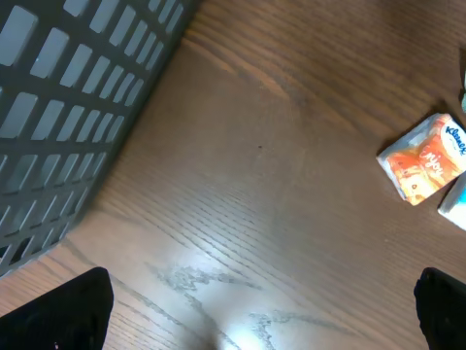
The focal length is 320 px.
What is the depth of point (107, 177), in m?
0.324
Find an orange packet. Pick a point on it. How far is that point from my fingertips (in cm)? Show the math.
Where the fingertips would meet: at (257, 287), depth ~ 9.5 cm
Orange packet: at (434, 154), depth ~ 27.1 cm
Ahead = object depth - fingertip depth = 27.1 - 9.5 = 17.6 cm
Right of the fingertips ~ 15.2 cm
Down from the fingertips ~ -5.3 cm
Total distance = sqrt(ahead**2 + right**2 + down**2) = sqrt(17.6**2 + 15.2**2 + (-5.3)**2) = 23.9 cm
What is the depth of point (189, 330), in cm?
32.4
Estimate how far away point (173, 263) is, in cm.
32.3
